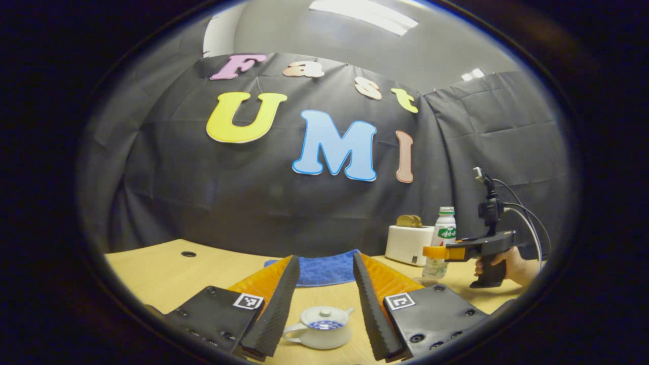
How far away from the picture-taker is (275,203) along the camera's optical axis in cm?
57.4

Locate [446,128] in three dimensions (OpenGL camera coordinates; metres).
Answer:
(0.825, 0.454, -0.840)

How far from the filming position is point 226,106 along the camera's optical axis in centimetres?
54.6

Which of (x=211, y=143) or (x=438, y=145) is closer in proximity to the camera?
(x=211, y=143)

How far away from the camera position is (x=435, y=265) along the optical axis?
10.63 inches

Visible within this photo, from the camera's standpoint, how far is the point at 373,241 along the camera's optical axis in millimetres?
667

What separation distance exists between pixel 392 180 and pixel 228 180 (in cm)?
70.2

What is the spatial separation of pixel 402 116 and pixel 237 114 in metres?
0.912

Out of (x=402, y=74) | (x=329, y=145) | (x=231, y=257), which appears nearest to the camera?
(x=231, y=257)

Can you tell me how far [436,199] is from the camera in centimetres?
76.5

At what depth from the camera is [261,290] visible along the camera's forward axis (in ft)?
0.247

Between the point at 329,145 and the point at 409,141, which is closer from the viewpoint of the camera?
the point at 329,145

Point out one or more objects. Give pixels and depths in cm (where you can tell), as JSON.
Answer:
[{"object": "bottle", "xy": [441, 239], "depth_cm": 28.2}, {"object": "small white teapot", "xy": [319, 328]}]

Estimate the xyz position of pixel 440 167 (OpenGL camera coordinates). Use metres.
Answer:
(0.673, 0.127, -0.807)

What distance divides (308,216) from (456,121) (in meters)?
1.171

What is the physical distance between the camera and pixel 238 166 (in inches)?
21.45

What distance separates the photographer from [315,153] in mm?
631

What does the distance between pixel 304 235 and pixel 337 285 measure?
0.265m
